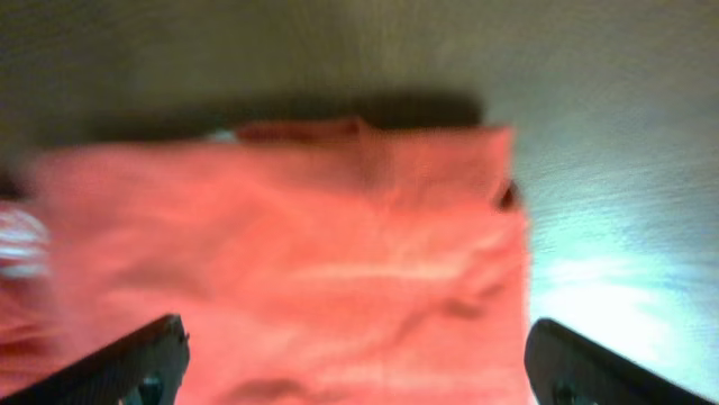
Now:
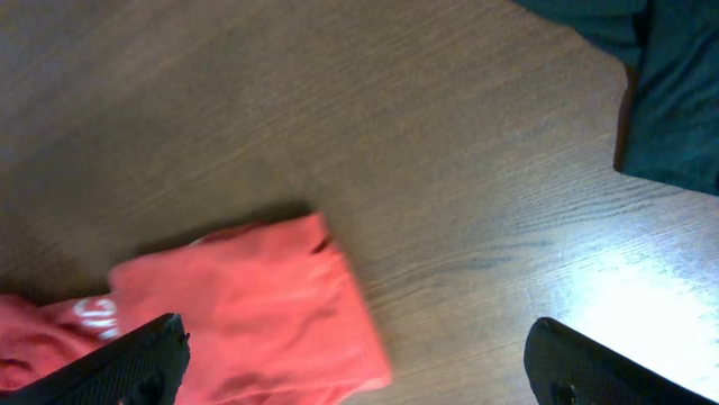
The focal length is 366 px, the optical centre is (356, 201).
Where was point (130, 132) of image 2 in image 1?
out of view
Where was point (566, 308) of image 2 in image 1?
out of view
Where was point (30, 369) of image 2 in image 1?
out of view
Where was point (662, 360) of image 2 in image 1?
out of view
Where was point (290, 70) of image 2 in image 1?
out of view
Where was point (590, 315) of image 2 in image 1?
out of view
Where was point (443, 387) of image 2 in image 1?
out of view
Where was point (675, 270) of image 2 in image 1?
out of view
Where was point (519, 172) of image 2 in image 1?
out of view
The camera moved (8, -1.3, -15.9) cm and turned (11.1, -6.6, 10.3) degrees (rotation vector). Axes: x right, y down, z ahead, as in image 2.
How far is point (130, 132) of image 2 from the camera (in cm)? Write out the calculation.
Same point in image 1: out of view, so can't triangulate
Depth ≈ 34.0 cm
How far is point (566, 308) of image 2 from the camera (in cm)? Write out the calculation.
Same point in image 1: out of view, so can't triangulate
Depth ≈ 30.1 cm
